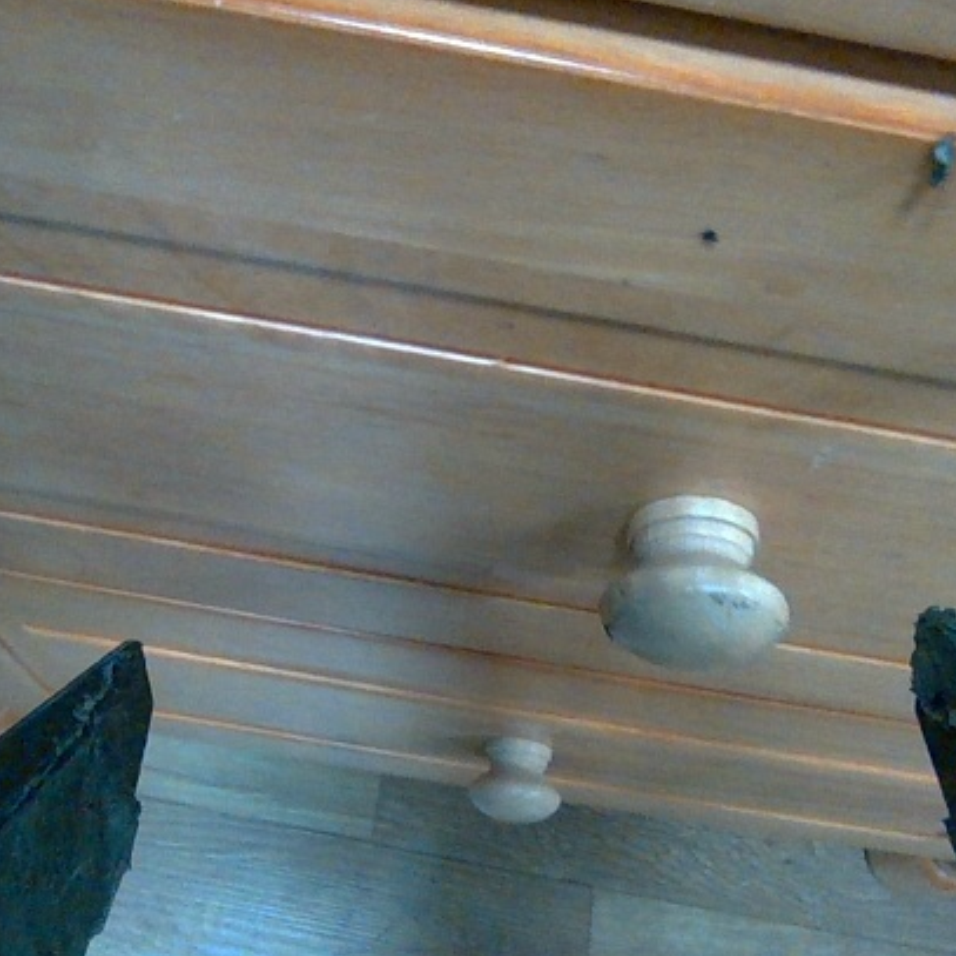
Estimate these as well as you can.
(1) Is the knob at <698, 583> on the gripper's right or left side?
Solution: Going by the photo, right.
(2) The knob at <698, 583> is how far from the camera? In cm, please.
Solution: 11.4 cm.
